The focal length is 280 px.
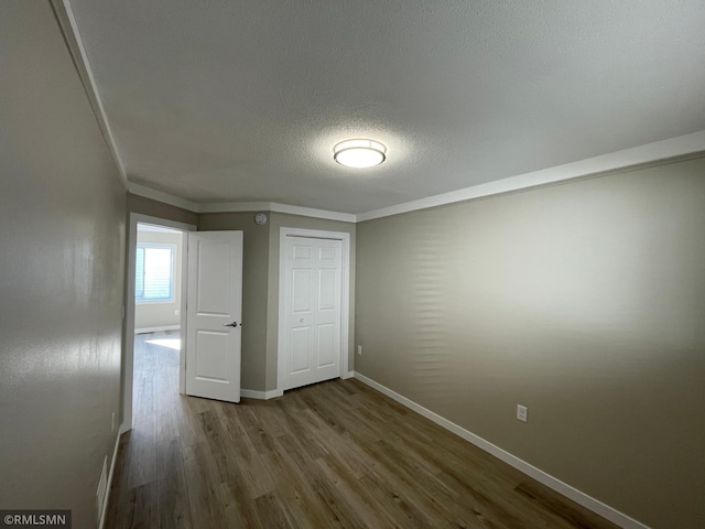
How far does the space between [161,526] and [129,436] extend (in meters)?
1.23

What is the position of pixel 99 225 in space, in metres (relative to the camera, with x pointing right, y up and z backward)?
(-1.35, 0.21, -1.50)

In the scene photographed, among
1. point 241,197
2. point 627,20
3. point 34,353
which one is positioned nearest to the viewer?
point 34,353

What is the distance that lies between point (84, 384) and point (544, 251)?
2.93 metres

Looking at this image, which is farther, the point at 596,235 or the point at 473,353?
the point at 473,353

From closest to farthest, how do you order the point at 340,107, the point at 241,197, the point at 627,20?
the point at 627,20, the point at 340,107, the point at 241,197

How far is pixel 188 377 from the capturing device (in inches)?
132

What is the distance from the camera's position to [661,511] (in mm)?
1649

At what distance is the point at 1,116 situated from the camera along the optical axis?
568 millimetres

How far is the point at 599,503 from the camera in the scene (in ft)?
6.13

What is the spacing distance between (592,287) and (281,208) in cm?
308

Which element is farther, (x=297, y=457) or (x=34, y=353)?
(x=297, y=457)

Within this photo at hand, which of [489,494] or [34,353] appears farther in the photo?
[489,494]

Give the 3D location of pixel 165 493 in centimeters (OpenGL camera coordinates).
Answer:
(-130, -159, -195)

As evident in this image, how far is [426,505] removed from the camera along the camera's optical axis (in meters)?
1.91

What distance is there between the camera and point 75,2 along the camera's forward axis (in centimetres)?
86

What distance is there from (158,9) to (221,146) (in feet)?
3.29

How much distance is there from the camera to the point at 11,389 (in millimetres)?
611

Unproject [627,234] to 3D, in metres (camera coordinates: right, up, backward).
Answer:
(1.79, 0.20, -1.82)

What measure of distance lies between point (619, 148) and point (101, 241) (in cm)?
318

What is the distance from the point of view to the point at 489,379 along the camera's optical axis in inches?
99.2

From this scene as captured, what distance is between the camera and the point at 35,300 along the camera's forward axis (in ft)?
2.44

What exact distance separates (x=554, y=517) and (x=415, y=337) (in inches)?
67.5
